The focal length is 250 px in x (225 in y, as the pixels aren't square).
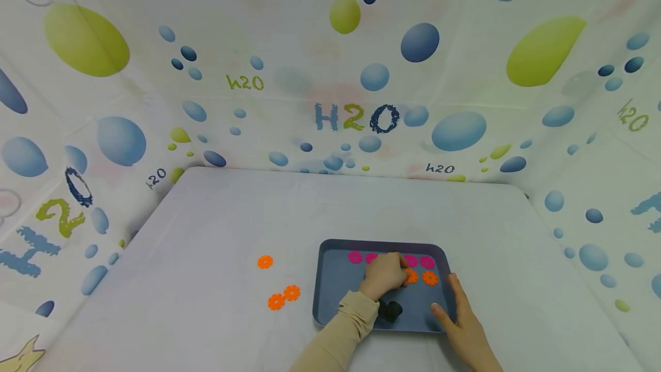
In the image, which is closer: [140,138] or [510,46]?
[510,46]

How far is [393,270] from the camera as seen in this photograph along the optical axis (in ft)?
1.421

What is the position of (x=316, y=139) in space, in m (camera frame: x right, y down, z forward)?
(-0.055, -0.133, 0.654)

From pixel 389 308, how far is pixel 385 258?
0.304 ft

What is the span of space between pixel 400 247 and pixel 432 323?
168 mm

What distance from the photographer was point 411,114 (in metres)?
0.577

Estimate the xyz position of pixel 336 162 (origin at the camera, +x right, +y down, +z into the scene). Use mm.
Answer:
(-2, -73, 716)

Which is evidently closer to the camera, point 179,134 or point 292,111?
point 292,111

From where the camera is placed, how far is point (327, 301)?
19.07 inches

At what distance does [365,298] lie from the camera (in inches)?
15.32

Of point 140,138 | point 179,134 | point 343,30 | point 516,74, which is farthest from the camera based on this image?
point 179,134

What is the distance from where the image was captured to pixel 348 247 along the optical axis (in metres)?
0.559

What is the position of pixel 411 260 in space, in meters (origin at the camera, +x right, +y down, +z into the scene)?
(0.165, 0.187, 0.550)

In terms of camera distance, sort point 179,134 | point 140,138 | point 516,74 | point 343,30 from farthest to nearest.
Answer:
point 179,134 → point 140,138 → point 516,74 → point 343,30

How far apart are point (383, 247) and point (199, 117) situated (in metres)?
0.566

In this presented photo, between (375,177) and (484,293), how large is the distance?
17.05 inches

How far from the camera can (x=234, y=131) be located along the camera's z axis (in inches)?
25.04

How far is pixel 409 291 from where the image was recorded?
0.499m

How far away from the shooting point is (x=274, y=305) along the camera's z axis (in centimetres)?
47.1

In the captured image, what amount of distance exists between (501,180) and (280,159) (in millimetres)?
662

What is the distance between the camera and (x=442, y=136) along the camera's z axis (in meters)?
0.625

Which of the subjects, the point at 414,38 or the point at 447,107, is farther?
the point at 447,107

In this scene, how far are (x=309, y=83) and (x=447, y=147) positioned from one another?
1.300ft
